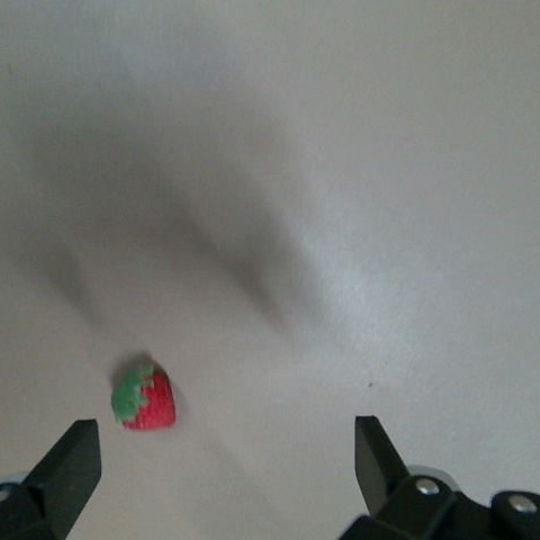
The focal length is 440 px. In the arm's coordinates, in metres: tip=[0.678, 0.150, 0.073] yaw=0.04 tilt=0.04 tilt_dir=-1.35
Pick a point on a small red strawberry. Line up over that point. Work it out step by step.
Small red strawberry: pixel (143, 402)
Where the gripper would land: (234, 362)
Offset right in the picture ≈ -0.045 m
Offset up in the picture ≈ -0.012 m
Picture right, in the arm's axes = (cos(yaw), sin(yaw)) = (cos(0.04), sin(0.04)) = (0.999, 0.040)
Picture up, in the arm's axes = (-sin(yaw), cos(yaw)) = (-0.040, 0.999)
Move = offset right · picture right + offset up · picture up = -0.045 · (0.999, 0.040) + (-0.012) · (-0.040, 0.999) = (-0.044, -0.014) m
Goal = tip + move = (0.678, 0.150) + (-0.044, -0.014) = (0.634, 0.136) m
Length of the move = √((-0.044)² + (-0.014)²) = 0.046 m
Lined up already (within 0.02 m)? 0.046 ≥ 0.02, so no
